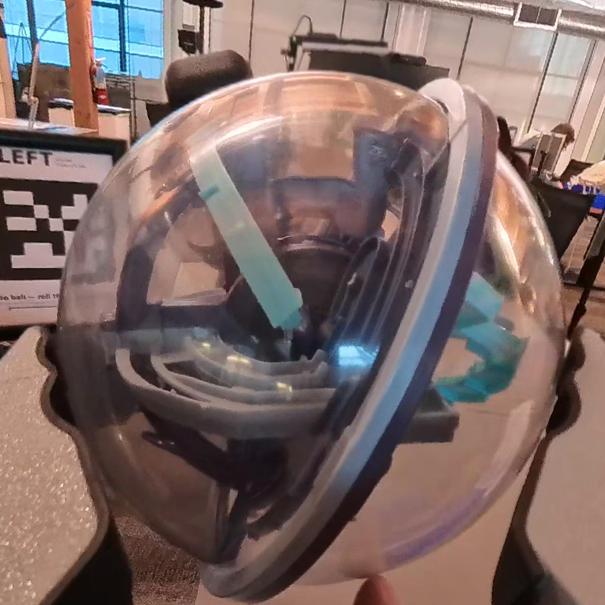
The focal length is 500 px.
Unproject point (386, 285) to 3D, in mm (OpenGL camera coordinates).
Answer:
(17, 3, -100)

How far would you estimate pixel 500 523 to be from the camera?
596 mm

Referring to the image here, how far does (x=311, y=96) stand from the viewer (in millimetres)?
127

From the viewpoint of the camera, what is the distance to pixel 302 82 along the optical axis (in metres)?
0.130

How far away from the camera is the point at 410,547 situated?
0.110m

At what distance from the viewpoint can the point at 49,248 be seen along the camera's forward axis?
806 millimetres

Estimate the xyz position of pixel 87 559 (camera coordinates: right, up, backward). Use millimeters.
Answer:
(-29, -35, -64)

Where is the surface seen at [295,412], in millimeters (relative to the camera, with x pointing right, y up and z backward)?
(-1, -22, -97)

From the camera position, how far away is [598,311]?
395.2cm

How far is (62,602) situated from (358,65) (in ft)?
6.015

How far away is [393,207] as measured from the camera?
0.358 feet

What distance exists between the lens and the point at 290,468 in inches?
3.87

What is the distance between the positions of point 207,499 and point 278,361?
34mm

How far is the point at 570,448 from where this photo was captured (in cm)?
8.4
